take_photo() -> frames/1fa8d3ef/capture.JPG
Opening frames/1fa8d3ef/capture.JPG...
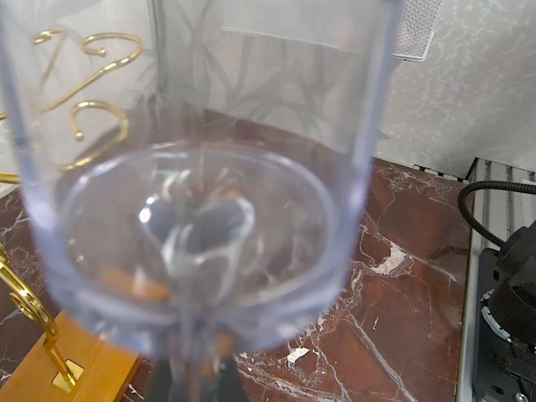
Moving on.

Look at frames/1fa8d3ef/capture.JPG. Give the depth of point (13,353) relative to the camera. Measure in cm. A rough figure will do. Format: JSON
{"answer_cm": 39}
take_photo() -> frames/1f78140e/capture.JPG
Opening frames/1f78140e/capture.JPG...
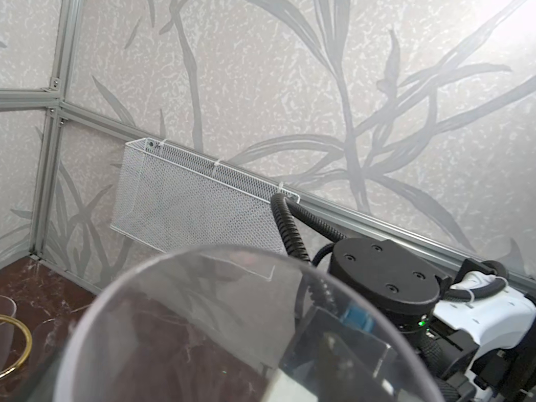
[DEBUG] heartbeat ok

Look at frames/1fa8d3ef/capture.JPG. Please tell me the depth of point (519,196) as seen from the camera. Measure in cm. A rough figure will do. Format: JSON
{"answer_cm": 64}
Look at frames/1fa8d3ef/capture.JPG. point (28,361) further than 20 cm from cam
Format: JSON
{"answer": true}
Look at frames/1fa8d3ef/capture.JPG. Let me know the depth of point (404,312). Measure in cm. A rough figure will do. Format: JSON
{"answer_cm": 49}
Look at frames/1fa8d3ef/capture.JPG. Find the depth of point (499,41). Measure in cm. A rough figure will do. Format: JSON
{"answer_cm": 59}
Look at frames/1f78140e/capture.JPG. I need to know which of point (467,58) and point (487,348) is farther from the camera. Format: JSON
{"answer": "point (467,58)"}
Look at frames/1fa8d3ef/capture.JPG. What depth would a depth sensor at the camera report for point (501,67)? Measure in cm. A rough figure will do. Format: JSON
{"answer_cm": 61}
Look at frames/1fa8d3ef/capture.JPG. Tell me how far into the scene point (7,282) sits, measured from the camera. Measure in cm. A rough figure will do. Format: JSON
{"answer_cm": 25}
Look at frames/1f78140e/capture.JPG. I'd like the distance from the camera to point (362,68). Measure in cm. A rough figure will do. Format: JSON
{"answer_cm": 65}
